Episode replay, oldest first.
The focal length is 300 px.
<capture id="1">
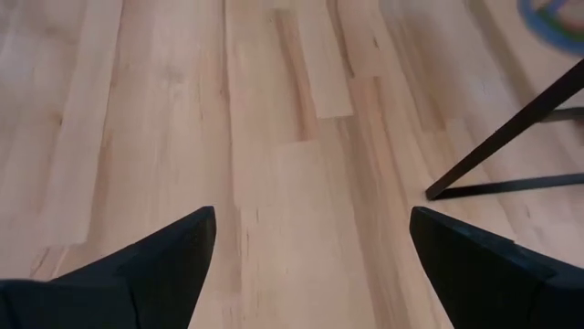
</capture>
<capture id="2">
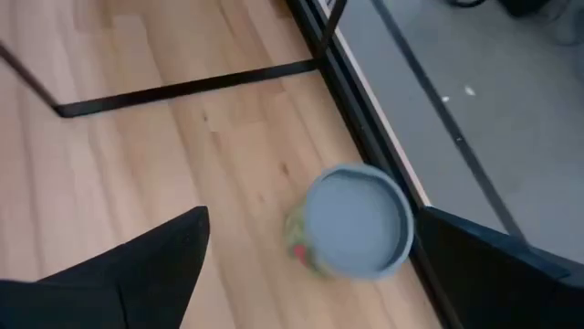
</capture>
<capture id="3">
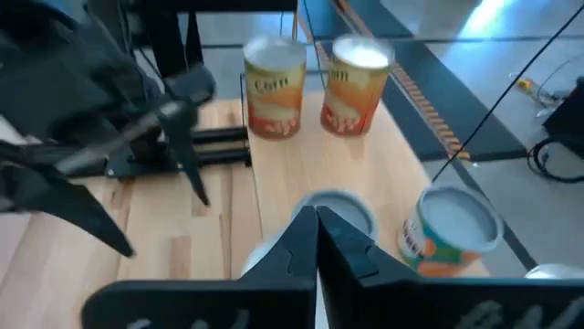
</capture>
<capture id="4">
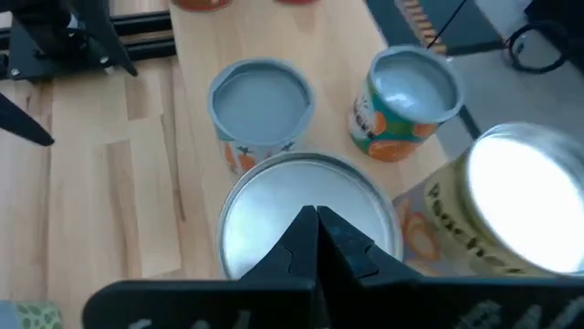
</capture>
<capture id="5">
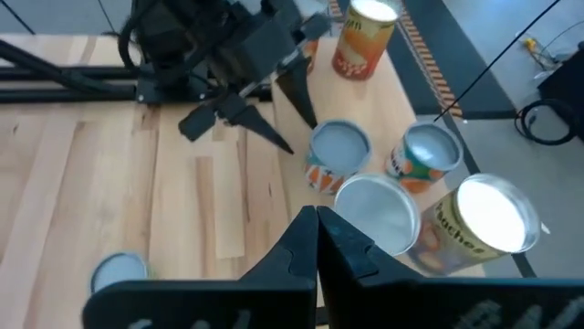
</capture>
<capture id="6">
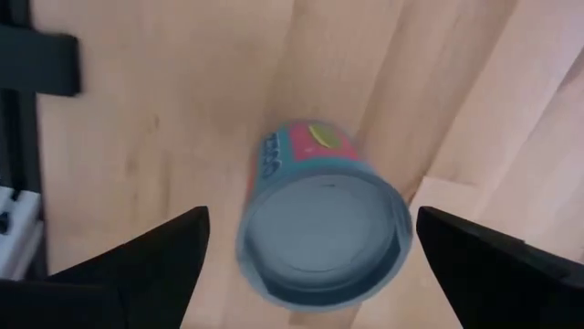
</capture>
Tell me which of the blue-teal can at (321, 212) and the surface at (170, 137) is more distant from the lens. The surface at (170, 137).
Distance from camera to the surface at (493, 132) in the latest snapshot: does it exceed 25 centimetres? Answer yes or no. No.
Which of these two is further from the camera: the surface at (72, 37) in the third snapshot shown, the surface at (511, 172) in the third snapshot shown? The surface at (511, 172) in the third snapshot shown.
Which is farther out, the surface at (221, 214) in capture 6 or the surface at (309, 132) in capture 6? The surface at (221, 214) in capture 6.
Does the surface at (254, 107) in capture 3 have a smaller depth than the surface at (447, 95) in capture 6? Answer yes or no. No.
